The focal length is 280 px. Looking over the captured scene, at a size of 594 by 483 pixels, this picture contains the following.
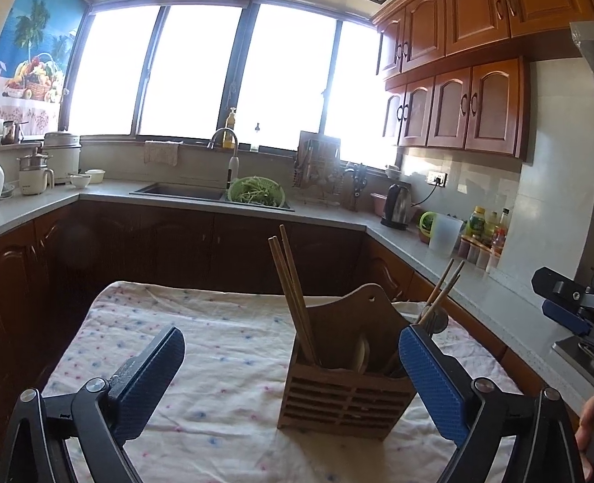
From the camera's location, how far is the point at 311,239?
51.48 inches

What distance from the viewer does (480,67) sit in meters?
0.848

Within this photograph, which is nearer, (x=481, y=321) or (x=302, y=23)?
(x=481, y=321)

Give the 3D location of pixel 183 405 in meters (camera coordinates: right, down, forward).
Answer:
(-0.141, 0.204, 0.282)

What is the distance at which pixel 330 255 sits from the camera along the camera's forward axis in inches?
53.10

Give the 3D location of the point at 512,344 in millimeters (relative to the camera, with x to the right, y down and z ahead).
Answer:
(495, 228, 460)

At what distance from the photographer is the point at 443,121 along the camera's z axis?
1.155 metres

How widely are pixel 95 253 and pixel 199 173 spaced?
80.0 cm

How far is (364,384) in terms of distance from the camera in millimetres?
253

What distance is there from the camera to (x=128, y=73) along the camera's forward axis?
1484 mm

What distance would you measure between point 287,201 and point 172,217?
2.130 feet

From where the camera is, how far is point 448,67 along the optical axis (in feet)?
3.364

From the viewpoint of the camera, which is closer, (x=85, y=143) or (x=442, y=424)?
(x=442, y=424)

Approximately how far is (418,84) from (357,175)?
2.278 ft

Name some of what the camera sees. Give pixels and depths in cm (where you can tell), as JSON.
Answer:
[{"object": "sink", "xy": [185, 190]}, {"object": "kettle", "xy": [397, 206], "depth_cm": 139.1}, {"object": "cloth-covered table", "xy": [221, 450], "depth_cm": 23.6}, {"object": "wooden slatted utensil holder", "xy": [348, 393], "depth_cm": 25.9}, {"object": "green colander", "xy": [257, 192], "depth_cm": 146.5}]

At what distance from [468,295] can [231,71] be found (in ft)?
6.220

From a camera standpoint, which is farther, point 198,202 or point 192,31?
point 192,31

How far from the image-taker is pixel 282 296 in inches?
21.95
